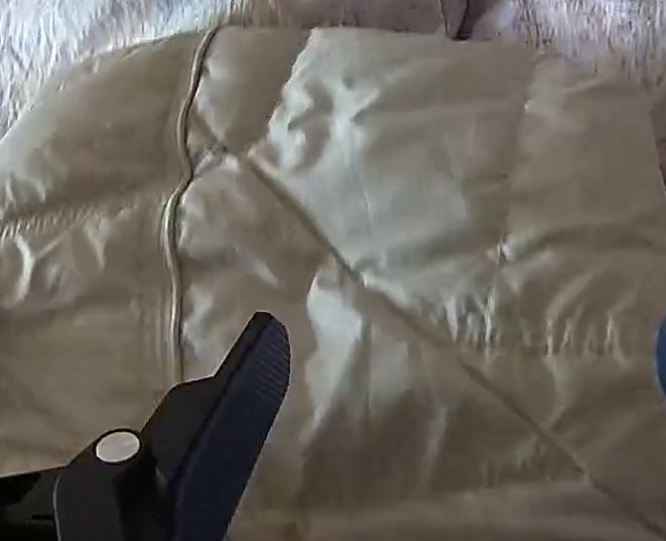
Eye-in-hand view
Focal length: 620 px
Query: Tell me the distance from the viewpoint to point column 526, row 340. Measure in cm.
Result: approx. 11.2 cm
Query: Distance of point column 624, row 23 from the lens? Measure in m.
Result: approx. 0.209 m
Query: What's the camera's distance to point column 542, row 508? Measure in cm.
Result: approx. 9.4 cm
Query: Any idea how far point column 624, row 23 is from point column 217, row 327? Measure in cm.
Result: approx. 19.0 cm
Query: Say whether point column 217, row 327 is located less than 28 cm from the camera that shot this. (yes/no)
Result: yes
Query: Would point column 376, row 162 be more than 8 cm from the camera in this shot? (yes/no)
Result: yes
